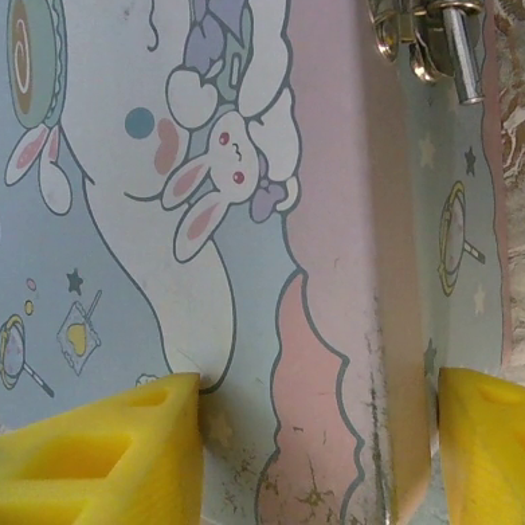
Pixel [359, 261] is 7.3 cm above the table.
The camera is 13.3 cm above the table.
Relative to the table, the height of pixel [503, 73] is 0.0 cm.
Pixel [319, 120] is 7.3 cm above the table.
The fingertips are 6.1 cm off the table.
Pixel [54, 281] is 7.5 cm above the table.
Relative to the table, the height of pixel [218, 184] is 7.4 cm.
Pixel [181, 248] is 7.4 cm above the table.
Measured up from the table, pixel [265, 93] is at 7.4 cm.
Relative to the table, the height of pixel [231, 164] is 7.4 cm.
